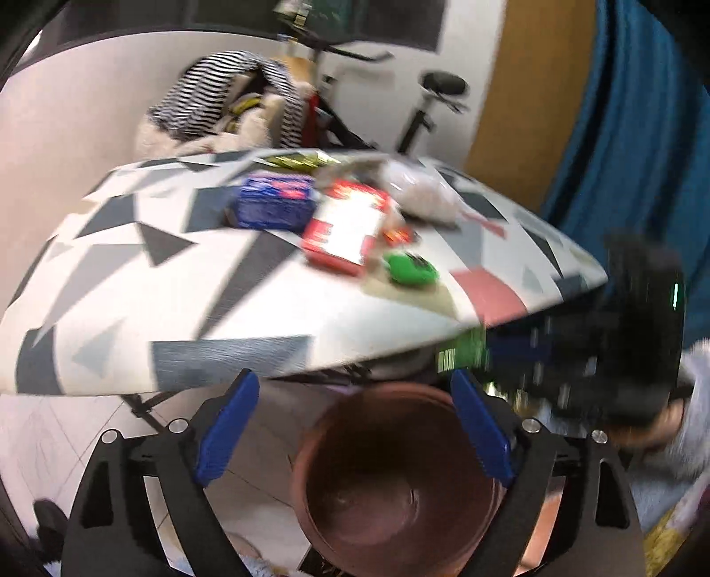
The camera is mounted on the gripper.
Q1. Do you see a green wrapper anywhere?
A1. Yep.

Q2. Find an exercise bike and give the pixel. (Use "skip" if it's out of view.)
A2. (422, 111)

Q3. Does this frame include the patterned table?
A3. Yep.

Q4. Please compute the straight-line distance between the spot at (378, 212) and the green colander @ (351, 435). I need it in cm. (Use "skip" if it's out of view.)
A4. skip

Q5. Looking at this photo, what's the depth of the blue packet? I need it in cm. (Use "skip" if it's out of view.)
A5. 25.8 centimetres.

